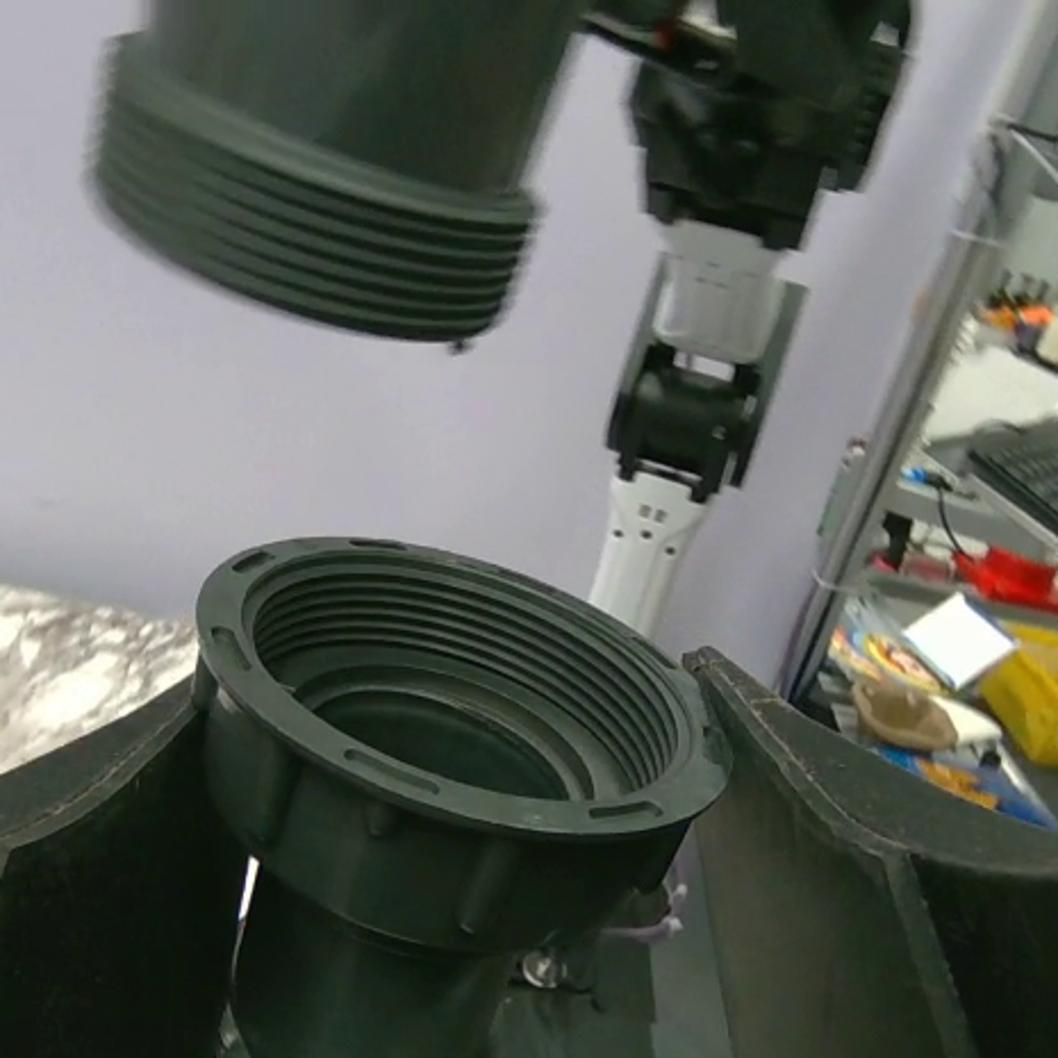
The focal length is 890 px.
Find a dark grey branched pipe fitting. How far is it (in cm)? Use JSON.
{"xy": [456, 761], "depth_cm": 13.2}
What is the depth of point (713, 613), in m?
0.927
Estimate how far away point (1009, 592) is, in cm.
139.6
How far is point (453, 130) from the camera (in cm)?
9.9
